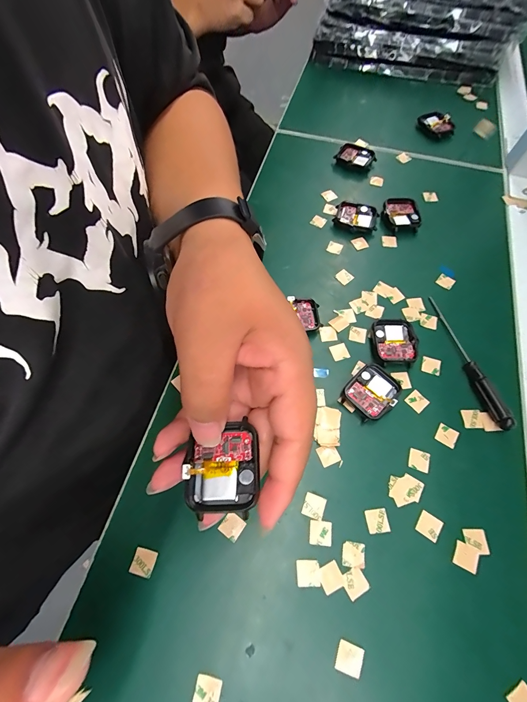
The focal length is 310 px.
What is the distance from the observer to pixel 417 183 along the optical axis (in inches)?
15.30

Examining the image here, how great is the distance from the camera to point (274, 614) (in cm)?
20.5

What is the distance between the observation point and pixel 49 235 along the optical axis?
6.64 inches

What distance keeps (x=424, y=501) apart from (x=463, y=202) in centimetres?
34.1

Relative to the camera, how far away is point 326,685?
0.624ft

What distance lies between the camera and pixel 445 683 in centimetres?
19.1

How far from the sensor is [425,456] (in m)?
0.247

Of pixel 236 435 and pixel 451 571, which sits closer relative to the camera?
pixel 236 435

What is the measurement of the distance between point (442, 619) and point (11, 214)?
342mm

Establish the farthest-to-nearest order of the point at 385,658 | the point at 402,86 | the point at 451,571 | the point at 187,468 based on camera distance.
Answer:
the point at 402,86 → the point at 451,571 → the point at 385,658 → the point at 187,468

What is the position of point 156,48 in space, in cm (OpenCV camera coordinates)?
(-7.5, -21.2, 21.8)

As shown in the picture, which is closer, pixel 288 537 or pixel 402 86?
pixel 288 537

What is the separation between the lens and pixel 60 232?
6.76 inches

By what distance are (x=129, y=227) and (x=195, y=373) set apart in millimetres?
138

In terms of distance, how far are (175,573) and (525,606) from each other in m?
0.237

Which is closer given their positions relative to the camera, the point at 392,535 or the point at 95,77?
the point at 95,77

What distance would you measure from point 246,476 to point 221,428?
0.027m

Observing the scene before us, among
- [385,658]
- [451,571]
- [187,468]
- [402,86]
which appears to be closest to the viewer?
[187,468]

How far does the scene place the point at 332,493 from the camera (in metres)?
0.236

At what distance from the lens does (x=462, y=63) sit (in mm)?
466

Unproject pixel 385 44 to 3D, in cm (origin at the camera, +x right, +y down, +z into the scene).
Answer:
(18.3, -46.2, 46.8)

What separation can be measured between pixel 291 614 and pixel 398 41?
0.706m

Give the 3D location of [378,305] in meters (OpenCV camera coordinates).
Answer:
(0.114, -0.045, 0.309)
